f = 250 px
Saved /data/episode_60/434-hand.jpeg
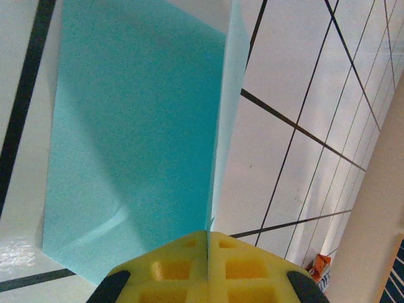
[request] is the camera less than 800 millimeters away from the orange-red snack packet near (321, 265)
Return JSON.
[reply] {"estimate": true}
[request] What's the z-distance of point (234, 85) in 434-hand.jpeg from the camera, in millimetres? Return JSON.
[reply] {"estimate_mm": 143}
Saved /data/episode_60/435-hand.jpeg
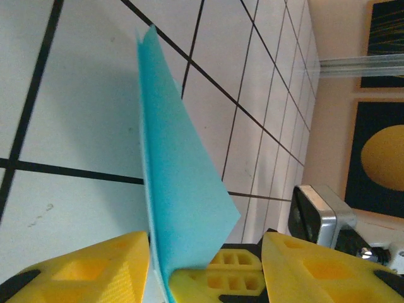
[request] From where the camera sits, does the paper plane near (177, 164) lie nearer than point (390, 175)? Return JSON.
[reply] {"estimate": true}
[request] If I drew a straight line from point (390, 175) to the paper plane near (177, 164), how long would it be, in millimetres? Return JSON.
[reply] {"estimate_mm": 735}
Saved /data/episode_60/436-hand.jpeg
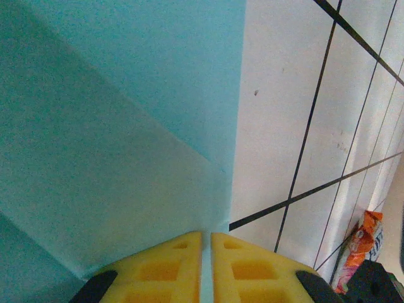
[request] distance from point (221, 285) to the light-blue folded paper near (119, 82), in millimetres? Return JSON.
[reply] {"estimate_mm": 52}
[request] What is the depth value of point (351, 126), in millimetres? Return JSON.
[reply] {"estimate_mm": 193}
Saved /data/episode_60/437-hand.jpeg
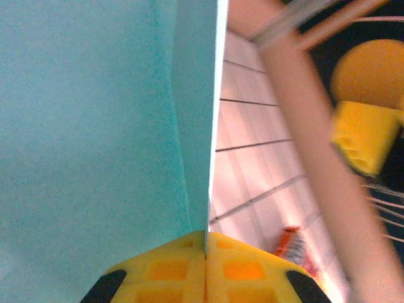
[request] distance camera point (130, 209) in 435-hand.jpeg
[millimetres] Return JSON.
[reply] {"estimate_mm": 165}
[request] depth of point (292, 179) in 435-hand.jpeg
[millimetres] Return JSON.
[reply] {"estimate_mm": 591}
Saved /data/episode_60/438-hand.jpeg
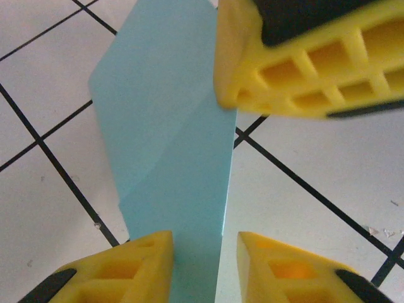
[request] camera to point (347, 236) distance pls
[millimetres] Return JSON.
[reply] {"estimate_mm": 129}
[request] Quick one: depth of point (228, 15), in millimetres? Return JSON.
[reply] {"estimate_mm": 67}
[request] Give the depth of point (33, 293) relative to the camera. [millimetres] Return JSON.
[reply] {"estimate_mm": 56}
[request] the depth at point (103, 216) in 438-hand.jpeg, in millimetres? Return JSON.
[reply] {"estimate_mm": 146}
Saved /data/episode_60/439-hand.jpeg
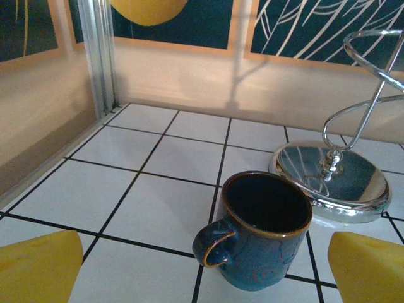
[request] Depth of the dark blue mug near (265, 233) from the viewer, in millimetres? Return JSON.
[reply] {"estimate_mm": 151}
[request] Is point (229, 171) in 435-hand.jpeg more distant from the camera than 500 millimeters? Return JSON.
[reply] {"estimate": false}
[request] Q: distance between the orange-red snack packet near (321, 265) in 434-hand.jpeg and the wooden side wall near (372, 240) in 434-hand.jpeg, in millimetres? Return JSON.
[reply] {"estimate_mm": 300}
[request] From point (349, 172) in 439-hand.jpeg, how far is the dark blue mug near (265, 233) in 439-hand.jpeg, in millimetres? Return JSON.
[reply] {"estimate_mm": 226}
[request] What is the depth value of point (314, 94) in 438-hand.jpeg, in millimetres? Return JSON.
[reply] {"estimate_mm": 76}
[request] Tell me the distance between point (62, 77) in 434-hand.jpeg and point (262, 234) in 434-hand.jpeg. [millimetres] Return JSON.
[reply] {"estimate_mm": 213}
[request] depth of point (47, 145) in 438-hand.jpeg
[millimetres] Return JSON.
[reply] {"estimate_mm": 171}
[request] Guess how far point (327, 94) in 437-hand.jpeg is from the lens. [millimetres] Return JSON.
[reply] {"estimate_mm": 671}
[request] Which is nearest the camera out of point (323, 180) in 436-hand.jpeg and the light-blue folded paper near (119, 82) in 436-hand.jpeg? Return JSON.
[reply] {"estimate": "light-blue folded paper near (119, 82) in 436-hand.jpeg"}
